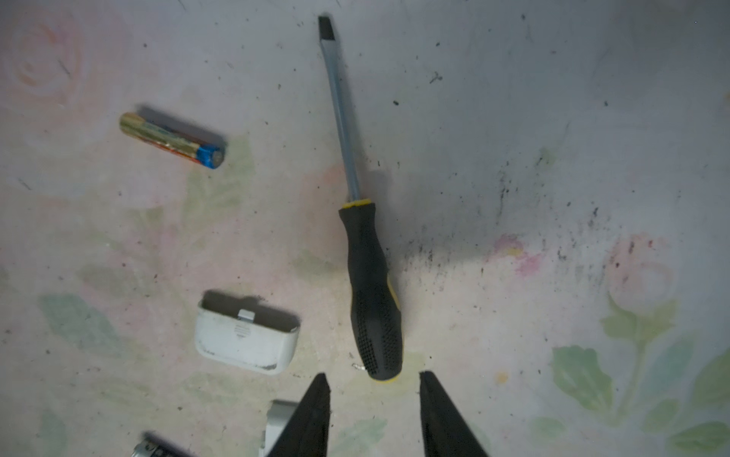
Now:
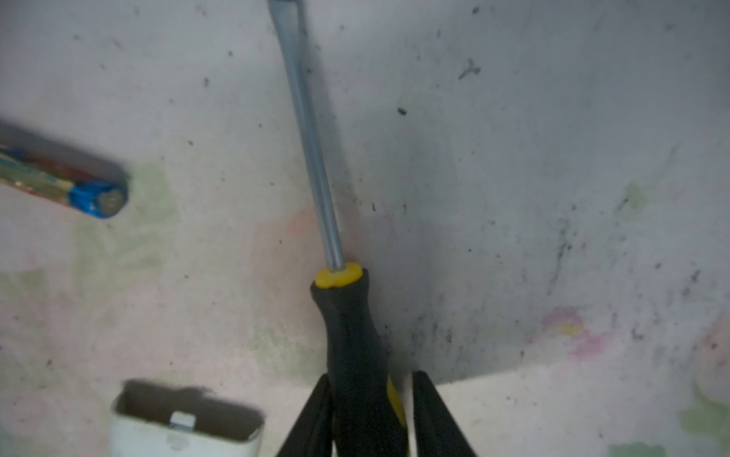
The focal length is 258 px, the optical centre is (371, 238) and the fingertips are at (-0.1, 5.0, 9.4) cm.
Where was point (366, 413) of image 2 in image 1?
[373, 294]
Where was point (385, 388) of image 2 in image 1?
[386, 280]
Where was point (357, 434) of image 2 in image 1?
[367, 308]
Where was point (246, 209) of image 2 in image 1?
[297, 165]
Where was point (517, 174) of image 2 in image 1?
[469, 141]
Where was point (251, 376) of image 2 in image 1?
[293, 288]
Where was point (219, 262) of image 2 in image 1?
[277, 201]
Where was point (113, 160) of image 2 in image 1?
[218, 134]
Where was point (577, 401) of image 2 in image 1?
[525, 309]
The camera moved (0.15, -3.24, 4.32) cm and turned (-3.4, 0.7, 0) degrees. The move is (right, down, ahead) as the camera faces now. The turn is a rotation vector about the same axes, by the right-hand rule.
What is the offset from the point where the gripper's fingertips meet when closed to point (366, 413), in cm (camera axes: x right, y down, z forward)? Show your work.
In image 1: (373, 294)
Lens distortion: small
Corrected for the turn = (373, 294) rotated by (3.4, -0.7, 0) degrees = (370, 278)
Parallax in y = 278 - 413 = -135 px
Pixels from centre = 278 - 238 = 40 px
Depth = (focal length * move down - pixels from centre * move ahead) / parallax = (258 * (-3.24) - 40 * 4.32) / (-135) = (-835.92 - 172.8) / (-135) = -1008.72 / (-135) = 7.5 cm
Right of the camera ≈ -0.2 cm
Down from the camera ≈ 4.7 cm
From the fingertips = (right, down, depth) - fingertips = (-0.2, 4.7, 7.5) - (-0.1, 5.0, 9.4) = (-0.1, -0.3, -1.9) cm
Would closing now pinch that exact spot? maybe
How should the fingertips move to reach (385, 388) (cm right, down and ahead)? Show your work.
In image 1: (386, 280)
Lens distortion: small
Corrected for the turn = (386, 280) rotated by (3.4, -0.7, 0) degrees = (383, 264)
Parallax in y = 264 - 388 = -124 px
Pixels from centre = 264 - 238 = 26 px
Depth = (focal length * move down - pixels from centre * move ahead) / parallax = (258 * (-3.24) - 26 * 4.32) / (-124) = (-835.92 - 112.32) / (-124) = -948.24 / (-124) = 7.6 cm
Right of the camera ≈ 0.4 cm
Down from the camera ≈ 4.1 cm
From the fingertips = (right, down, depth) - fingertips = (0.4, 4.1, 7.6) - (-0.1, 5.0, 9.4) = (0.5, -0.9, -1.8) cm
Would closing now pinch that exact spot? maybe
